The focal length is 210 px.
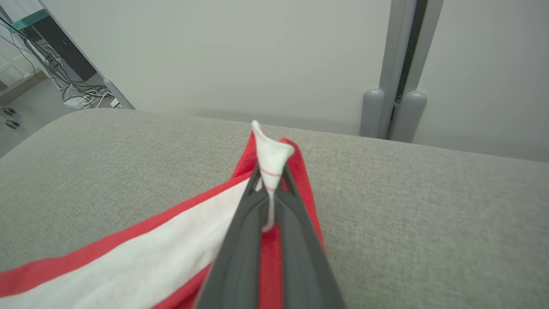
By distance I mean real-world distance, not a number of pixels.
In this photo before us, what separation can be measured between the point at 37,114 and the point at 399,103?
231.4cm

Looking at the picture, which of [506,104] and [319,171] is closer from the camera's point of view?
[319,171]

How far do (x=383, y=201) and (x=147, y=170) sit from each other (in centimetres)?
21.9

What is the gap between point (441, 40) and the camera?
30.9 centimetres

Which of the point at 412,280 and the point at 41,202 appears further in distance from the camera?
the point at 41,202

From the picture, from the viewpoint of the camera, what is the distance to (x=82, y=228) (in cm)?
17.6

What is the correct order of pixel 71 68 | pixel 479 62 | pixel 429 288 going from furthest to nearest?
1. pixel 71 68
2. pixel 479 62
3. pixel 429 288

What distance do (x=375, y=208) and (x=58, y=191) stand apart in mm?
315

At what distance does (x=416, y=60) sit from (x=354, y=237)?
1.158ft

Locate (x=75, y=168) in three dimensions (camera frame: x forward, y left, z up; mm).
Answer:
(246, 240, -22)

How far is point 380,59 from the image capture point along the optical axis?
0.37 meters

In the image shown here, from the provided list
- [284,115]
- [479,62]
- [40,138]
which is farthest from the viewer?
[284,115]

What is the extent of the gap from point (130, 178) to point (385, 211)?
9.18 inches

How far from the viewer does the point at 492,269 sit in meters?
0.10

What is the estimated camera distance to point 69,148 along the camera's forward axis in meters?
0.29

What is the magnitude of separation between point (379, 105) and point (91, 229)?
46.9 centimetres

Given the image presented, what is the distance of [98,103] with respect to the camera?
1.28m

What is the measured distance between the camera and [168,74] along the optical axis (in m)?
0.64

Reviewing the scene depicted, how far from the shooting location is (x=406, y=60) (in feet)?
1.18

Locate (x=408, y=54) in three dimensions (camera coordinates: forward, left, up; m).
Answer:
(0.352, -0.229, 0.163)

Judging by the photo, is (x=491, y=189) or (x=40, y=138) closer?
(x=491, y=189)

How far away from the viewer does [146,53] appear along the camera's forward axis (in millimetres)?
615

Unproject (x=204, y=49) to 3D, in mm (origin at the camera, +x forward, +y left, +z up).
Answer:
(513, 168, 246)
